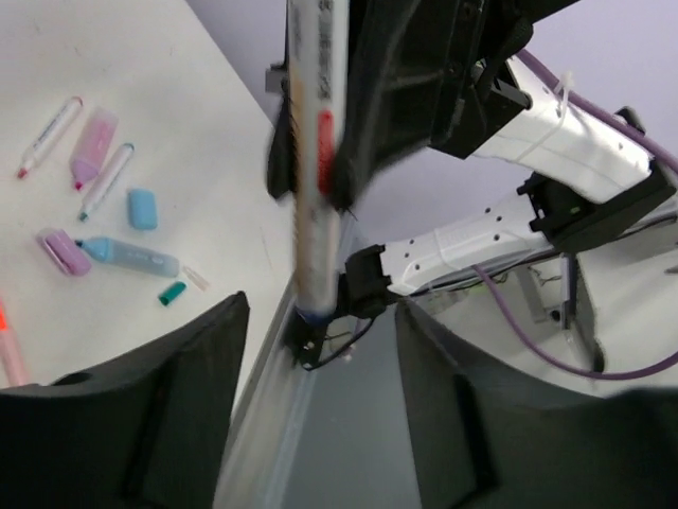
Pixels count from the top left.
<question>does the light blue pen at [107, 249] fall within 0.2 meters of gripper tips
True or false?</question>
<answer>False.</answer>
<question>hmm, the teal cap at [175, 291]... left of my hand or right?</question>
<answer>left</answer>
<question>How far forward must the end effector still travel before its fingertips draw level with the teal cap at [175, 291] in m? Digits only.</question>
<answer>0.16</answer>
